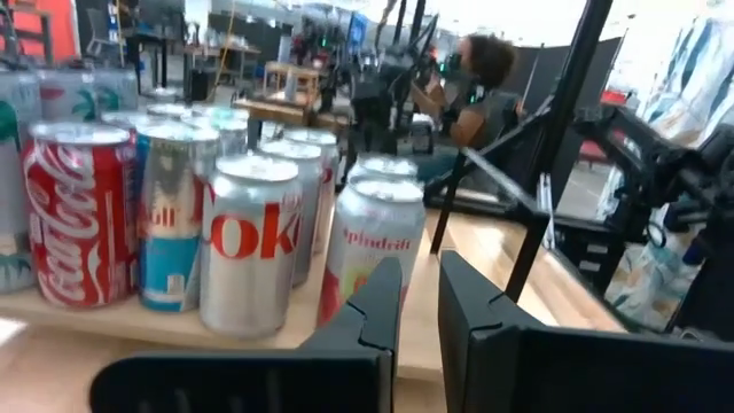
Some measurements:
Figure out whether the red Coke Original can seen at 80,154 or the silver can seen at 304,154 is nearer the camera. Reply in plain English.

Pretty sure it's the red Coke Original can.

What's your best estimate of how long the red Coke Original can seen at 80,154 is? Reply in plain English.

around 5.1 inches

